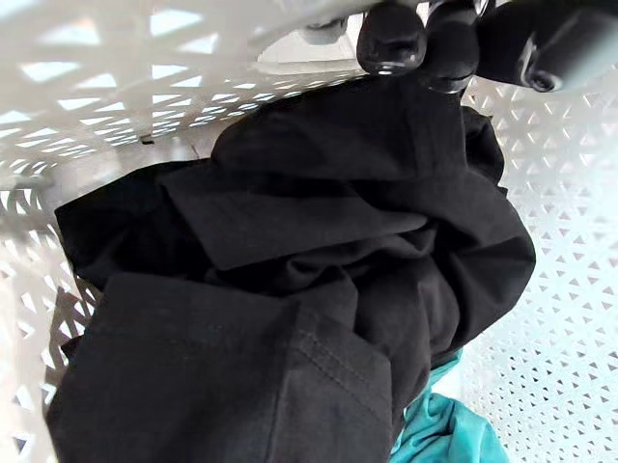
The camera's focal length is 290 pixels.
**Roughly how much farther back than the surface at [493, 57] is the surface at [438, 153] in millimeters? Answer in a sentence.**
The surface at [438, 153] is farther from the camera than the surface at [493, 57] by 29 mm.

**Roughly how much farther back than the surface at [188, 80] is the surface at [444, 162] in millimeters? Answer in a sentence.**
The surface at [444, 162] is farther from the camera than the surface at [188, 80] by 36 mm.

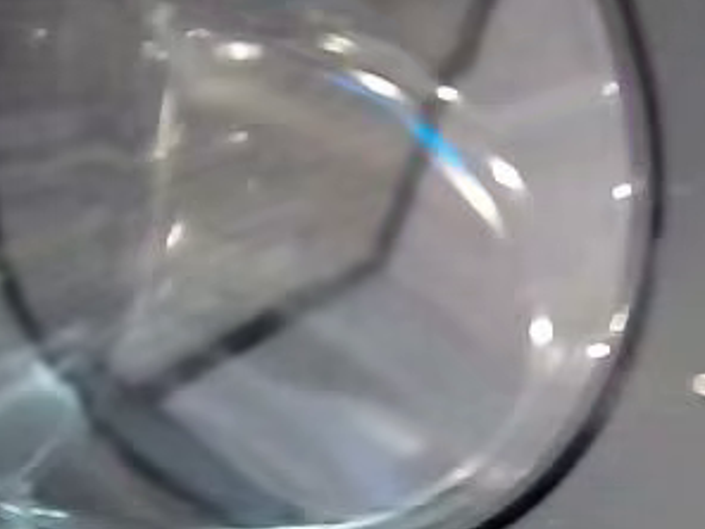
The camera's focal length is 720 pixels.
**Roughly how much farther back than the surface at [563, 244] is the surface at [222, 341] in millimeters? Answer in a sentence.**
The surface at [222, 341] is farther from the camera than the surface at [563, 244] by 37 mm.

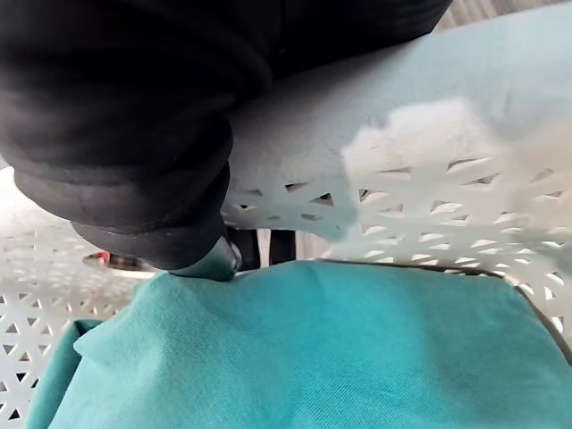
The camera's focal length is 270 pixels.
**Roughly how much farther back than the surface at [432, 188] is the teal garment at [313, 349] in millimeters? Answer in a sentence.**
The teal garment at [313, 349] is farther from the camera than the surface at [432, 188] by 23 mm.

